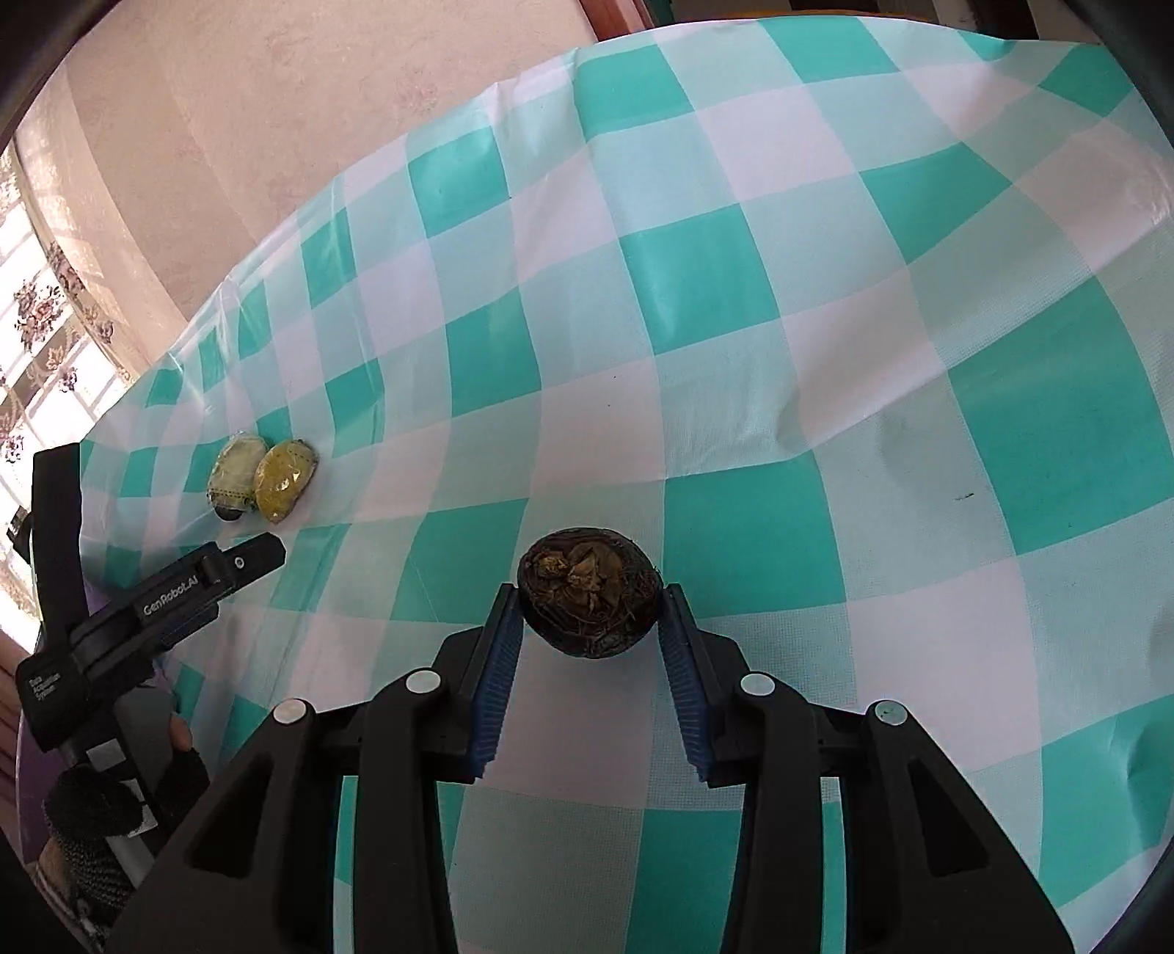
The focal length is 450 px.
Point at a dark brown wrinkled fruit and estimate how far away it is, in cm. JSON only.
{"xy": [588, 588], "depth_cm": 10.7}
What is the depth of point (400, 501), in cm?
21.8
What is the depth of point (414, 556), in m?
0.188
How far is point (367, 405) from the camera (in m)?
0.264
